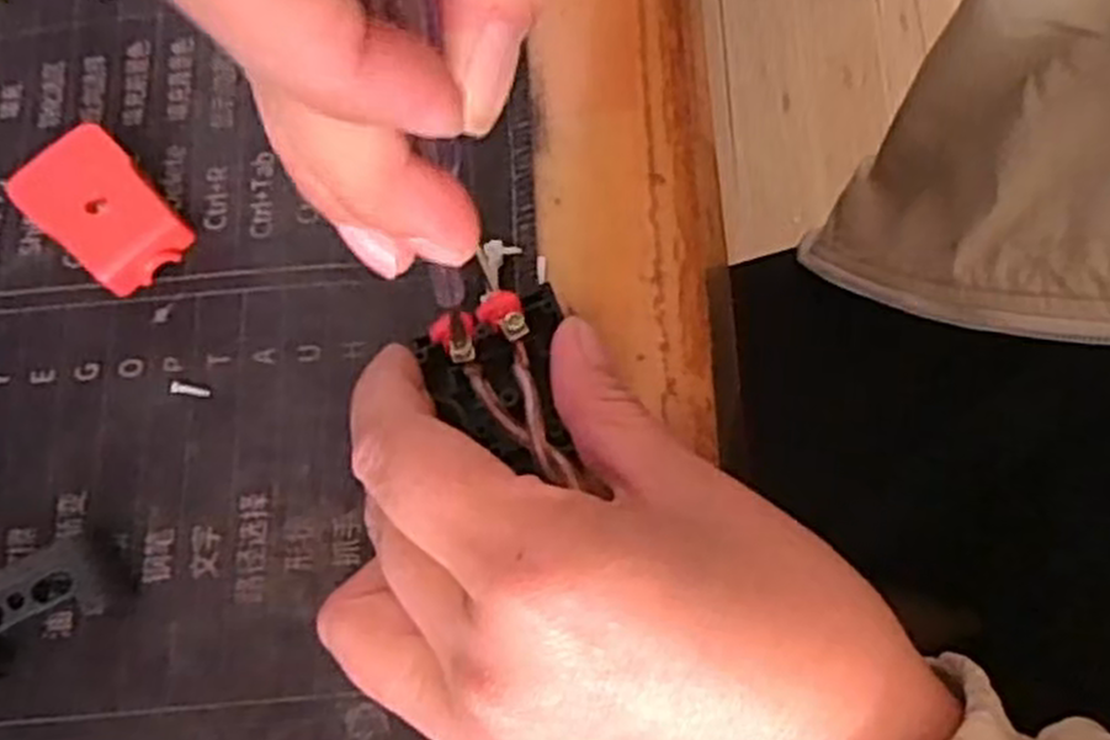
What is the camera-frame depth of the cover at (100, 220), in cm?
25.3
